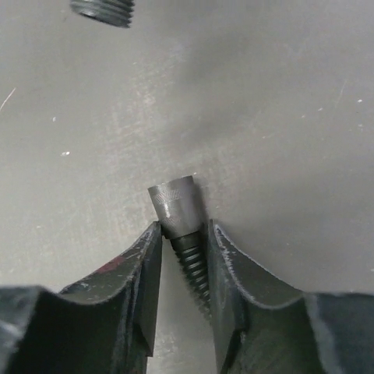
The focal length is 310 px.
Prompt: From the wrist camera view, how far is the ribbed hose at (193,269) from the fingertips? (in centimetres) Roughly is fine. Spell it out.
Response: two centimetres

